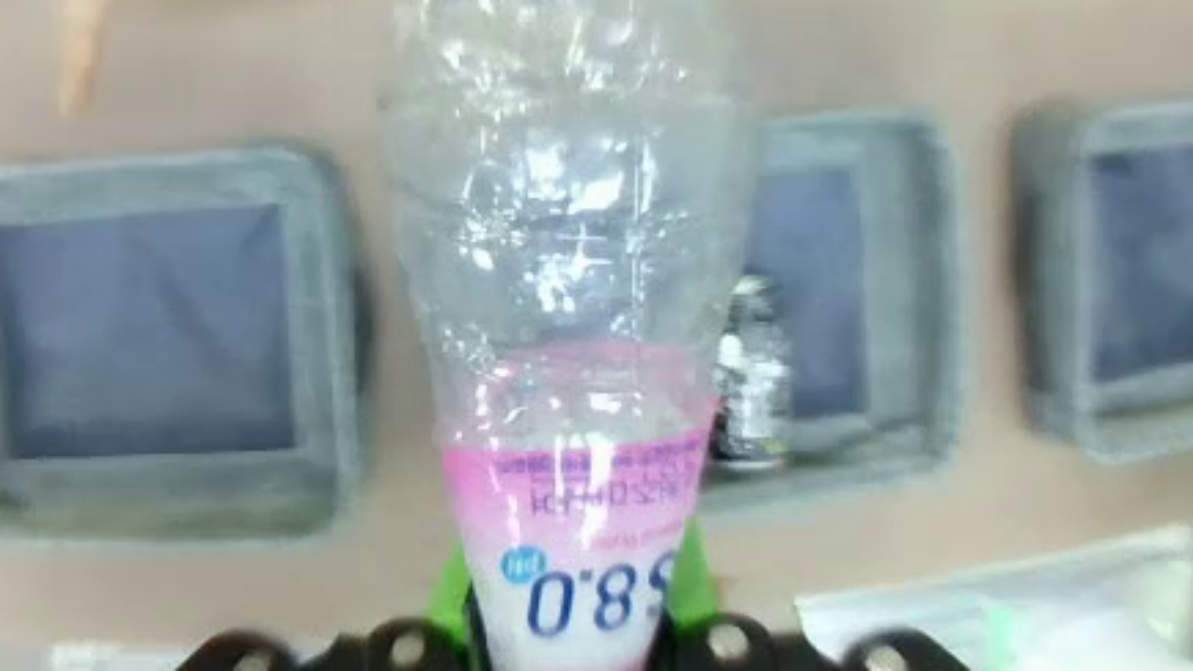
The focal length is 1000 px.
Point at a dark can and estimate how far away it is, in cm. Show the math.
Position in the image: (749, 438)
Endpoints: (749, 469), (757, 277)
Apparent size = sqrt((757 - 749)**2 + (469 - 277)**2) = 192 px
Physical size ~ 11.2 cm
Depth = focal length * physical size / apparent size = 1000 * 11.2 / 192 = 58.3 cm
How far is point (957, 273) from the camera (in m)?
0.539
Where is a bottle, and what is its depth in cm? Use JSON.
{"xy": [567, 114], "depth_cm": 9.9}
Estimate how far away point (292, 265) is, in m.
0.594
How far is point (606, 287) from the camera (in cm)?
10.1
